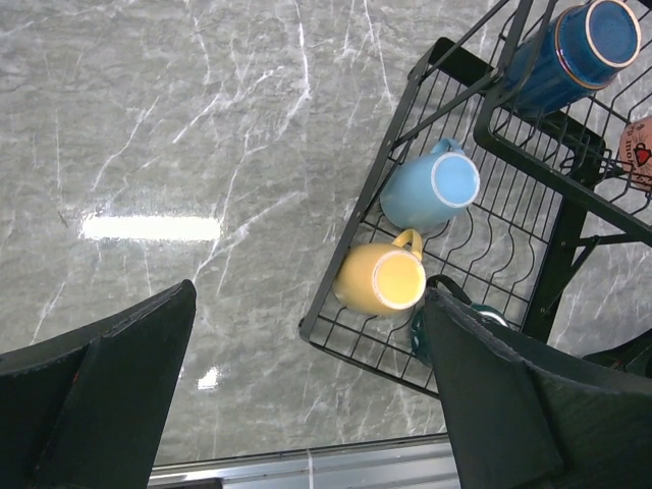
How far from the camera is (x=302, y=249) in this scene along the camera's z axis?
0.494m

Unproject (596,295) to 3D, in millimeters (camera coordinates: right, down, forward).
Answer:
(413, 74, 600)

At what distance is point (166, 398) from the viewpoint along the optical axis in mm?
125

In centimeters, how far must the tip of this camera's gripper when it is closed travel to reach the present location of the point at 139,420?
6.8

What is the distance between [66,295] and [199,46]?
12.91 inches

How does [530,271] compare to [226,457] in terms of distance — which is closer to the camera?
[226,457]

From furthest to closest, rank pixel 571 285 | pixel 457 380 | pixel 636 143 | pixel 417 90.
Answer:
pixel 571 285 → pixel 417 90 → pixel 636 143 → pixel 457 380

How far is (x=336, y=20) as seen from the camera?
529mm

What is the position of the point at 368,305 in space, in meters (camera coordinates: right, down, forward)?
(0.044, 0.058, 0.402)

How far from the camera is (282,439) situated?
472mm

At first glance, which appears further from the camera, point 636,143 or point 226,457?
point 226,457

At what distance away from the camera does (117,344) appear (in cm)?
9.4

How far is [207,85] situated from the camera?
1.579 feet

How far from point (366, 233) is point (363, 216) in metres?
0.059

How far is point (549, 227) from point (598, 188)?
118 mm

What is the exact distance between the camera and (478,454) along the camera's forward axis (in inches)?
3.80

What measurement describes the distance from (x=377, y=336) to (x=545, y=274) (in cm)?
25.1

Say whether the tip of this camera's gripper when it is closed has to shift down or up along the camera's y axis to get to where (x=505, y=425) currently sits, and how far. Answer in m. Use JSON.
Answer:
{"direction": "down", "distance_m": 0.020}

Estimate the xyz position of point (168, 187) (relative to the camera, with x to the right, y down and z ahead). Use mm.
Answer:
(-181, -69, 461)

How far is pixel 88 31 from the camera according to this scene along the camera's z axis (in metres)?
0.453

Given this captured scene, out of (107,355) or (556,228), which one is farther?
(556,228)

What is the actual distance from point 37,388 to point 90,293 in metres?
0.420

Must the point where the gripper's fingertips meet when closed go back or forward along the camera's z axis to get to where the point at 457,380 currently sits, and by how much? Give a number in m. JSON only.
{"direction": "back", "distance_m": 0.038}

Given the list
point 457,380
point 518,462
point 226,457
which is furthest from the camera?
point 226,457

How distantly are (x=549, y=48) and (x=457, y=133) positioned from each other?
0.272m

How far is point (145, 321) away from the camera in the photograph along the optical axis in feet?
0.356

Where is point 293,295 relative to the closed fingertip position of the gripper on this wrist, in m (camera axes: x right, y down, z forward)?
(-0.032, 0.042, 0.339)
